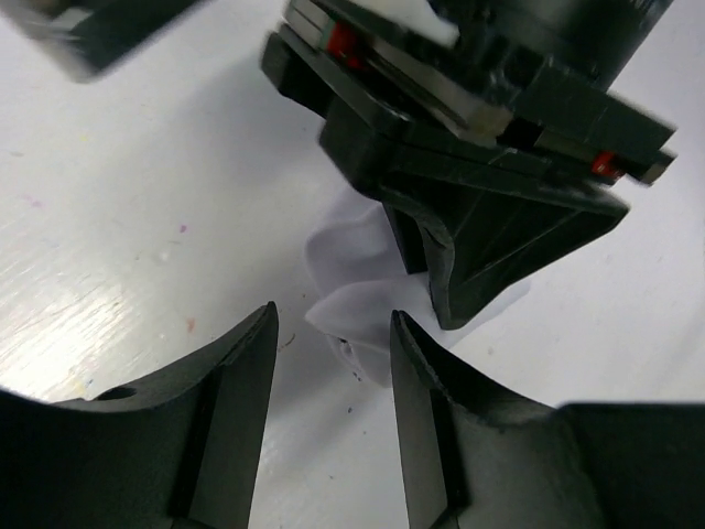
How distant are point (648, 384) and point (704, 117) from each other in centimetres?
18.9

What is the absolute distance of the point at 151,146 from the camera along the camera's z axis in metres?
0.183

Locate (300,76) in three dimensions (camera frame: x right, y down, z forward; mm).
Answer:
(-13, -49, 110)

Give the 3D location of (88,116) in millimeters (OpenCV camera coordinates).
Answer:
(-108, -62, 176)

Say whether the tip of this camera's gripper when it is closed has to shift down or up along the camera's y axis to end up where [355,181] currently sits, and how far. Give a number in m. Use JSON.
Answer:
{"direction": "up", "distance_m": 0.034}

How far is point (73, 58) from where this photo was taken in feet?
0.213

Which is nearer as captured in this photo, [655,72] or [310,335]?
[310,335]

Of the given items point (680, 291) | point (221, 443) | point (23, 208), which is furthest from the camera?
point (680, 291)

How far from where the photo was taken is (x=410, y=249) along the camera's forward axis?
171 mm

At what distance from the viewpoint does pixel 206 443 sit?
0.259ft

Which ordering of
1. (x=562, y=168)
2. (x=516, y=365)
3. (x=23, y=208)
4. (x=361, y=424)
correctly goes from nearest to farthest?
(x=562, y=168), (x=23, y=208), (x=361, y=424), (x=516, y=365)

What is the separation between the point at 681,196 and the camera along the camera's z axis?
283 mm

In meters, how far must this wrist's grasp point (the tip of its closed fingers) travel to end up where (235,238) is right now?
0.069

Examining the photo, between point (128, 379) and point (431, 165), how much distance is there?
0.155m

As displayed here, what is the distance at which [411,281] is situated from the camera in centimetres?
16.8

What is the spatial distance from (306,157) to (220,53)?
6.0 centimetres

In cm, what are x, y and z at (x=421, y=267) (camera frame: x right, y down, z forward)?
(2.9, 0.0, 17.9)

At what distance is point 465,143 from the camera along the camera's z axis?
8.0 cm

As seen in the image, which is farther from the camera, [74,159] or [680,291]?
[680,291]

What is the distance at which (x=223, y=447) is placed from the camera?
89mm

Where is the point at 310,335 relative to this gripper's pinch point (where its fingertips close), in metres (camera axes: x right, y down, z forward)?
(-0.013, 0.014, 0.050)

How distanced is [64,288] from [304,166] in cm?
11.3

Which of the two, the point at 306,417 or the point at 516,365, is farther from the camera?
the point at 516,365

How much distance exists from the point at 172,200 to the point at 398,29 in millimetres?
140

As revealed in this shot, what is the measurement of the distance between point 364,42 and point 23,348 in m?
0.168

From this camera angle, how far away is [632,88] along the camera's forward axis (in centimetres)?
27.5

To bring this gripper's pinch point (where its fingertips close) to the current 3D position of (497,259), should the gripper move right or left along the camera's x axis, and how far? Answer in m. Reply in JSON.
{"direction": "right", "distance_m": 0.053}
